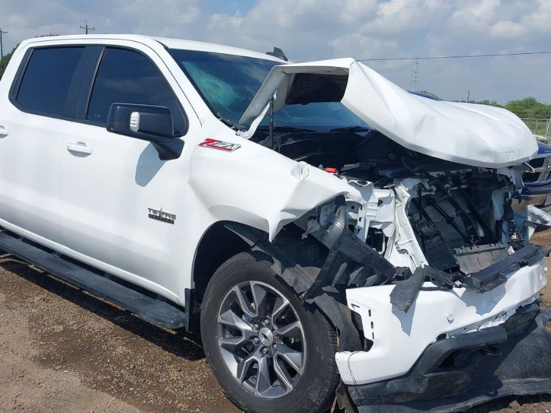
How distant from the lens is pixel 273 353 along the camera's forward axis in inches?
129

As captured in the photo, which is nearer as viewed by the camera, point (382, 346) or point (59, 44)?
point (382, 346)

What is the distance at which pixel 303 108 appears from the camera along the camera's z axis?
4.35 m

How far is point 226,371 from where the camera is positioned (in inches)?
135

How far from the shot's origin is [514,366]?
3.46 m

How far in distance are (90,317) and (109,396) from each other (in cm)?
128

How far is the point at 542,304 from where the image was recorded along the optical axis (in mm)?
5290

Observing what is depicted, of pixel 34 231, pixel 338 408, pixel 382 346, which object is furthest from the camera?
pixel 34 231

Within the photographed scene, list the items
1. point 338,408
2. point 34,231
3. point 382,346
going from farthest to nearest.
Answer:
point 34,231 > point 338,408 > point 382,346

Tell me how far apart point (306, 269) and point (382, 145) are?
1.09m

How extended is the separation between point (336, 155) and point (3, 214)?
2.99m

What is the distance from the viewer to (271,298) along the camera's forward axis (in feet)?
11.0

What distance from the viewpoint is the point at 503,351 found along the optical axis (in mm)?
3418

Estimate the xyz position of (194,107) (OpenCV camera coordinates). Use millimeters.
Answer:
(-491, -595, 3668)

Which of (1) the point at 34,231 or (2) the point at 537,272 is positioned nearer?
(2) the point at 537,272

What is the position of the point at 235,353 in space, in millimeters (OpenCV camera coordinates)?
(-229, 842, 3477)

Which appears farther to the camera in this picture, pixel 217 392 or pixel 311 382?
pixel 217 392

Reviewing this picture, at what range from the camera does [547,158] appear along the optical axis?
7.51m

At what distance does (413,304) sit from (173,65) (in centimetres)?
212

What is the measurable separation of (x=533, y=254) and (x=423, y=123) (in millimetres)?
1083

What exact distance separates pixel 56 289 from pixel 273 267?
9.65 feet

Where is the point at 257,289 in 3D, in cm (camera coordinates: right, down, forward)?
(-10, 44, 328)

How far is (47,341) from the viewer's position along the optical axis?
4.25 metres
